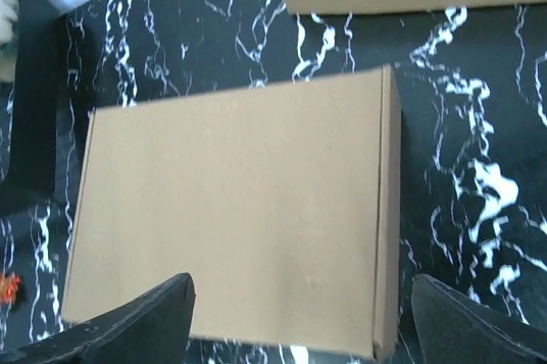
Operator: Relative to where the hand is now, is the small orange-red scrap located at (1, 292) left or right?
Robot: Left.
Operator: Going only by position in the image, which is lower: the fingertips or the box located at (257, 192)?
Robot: The fingertips.
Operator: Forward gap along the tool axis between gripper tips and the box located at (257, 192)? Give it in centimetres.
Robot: About 11.7 cm.
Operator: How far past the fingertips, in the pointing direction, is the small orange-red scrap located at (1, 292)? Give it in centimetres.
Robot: About 14.7 cm.
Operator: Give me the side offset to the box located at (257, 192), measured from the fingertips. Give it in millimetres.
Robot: 31 mm to the left.
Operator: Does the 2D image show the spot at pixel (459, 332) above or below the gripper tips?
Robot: Below.
